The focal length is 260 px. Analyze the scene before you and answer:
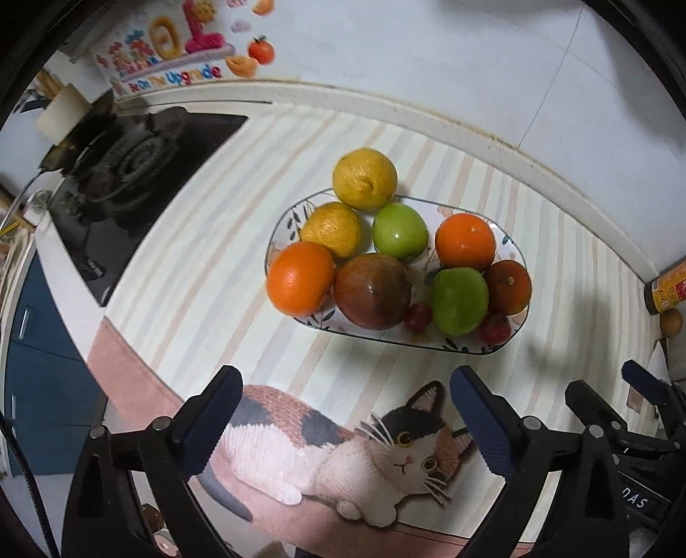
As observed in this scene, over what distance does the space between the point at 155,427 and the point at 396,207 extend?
24.3 cm

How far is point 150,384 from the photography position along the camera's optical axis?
0.24 metres

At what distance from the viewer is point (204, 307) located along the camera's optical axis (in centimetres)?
26.7

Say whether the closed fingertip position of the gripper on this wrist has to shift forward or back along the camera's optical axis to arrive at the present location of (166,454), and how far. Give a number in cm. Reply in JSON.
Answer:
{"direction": "back", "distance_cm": 7.9}

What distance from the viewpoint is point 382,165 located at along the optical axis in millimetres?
219

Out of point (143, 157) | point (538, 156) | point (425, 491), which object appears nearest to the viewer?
point (425, 491)

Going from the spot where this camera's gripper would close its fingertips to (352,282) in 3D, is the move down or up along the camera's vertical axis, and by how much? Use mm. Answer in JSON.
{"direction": "up", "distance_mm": 42}

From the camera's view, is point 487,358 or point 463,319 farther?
point 487,358

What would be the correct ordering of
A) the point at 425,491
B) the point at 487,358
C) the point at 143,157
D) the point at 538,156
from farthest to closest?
1. the point at 143,157
2. the point at 538,156
3. the point at 487,358
4. the point at 425,491

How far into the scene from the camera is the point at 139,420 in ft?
0.72

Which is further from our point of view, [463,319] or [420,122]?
[420,122]

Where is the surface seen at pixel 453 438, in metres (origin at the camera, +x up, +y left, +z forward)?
(-0.145, -0.107, 0.216)

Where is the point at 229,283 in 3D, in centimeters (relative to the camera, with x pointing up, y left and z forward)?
(0.8, 13.0, 27.6)

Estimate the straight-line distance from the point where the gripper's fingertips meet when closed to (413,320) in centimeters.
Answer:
11.4

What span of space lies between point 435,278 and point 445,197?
148 mm

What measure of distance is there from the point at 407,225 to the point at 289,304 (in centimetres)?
12.6

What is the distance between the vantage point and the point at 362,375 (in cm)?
24.1

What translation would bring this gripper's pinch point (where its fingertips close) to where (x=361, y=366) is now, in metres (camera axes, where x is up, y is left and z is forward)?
(-0.037, -0.016, 0.113)

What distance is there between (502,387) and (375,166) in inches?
10.04

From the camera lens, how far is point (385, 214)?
23.6 cm

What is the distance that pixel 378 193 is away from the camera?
224 millimetres

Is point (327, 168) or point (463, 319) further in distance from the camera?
point (327, 168)

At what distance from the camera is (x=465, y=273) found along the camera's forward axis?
207mm

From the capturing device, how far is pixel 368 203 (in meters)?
0.23

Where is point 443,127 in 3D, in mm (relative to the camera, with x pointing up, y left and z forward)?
(243, -147, 317)

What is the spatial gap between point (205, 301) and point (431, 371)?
0.26 meters

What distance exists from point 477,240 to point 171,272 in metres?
0.35
